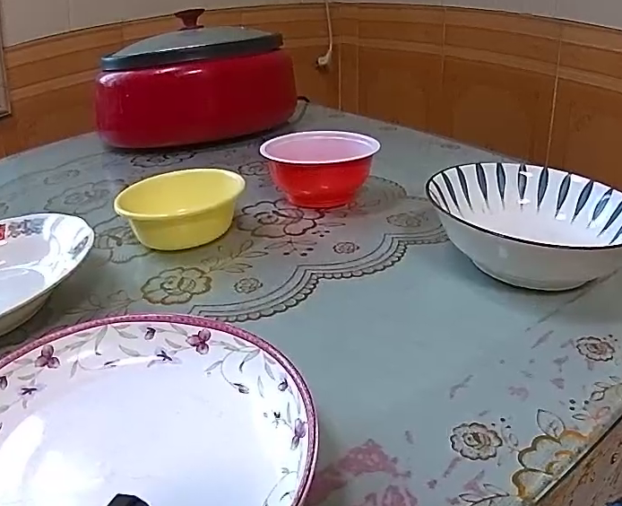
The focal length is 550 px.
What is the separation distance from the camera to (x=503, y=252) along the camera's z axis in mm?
353

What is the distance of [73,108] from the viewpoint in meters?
1.468

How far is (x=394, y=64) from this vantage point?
1730mm

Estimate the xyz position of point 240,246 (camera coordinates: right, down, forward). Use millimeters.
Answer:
(-61, -6, 474)

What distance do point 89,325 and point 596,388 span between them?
30.9 centimetres

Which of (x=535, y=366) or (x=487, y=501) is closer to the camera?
(x=487, y=501)

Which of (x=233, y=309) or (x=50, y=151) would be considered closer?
(x=233, y=309)

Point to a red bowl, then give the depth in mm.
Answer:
(320, 166), 503 mm

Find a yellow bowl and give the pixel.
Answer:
[181,206]

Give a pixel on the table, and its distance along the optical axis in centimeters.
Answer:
[462, 357], 32.0 centimeters

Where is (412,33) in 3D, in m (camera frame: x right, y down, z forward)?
(0.299, -0.700, 1.625)

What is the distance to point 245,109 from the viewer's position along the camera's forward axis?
77.3 cm

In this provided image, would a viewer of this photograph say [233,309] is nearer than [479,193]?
Yes

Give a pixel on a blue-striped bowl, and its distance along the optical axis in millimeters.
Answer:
[538, 222], 465 millimeters

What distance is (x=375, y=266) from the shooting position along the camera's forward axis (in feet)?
1.407

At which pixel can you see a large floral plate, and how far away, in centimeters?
[116,465], 24.6 centimeters

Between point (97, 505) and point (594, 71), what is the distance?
53.71 inches

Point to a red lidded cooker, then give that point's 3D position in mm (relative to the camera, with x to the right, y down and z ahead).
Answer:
(197, 88), at (-160, -230, 733)

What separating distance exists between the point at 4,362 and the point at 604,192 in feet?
1.559

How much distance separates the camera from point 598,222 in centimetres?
42.9

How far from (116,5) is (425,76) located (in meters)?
0.962

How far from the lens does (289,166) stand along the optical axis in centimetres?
50.8

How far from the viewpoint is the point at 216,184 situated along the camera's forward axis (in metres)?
0.520
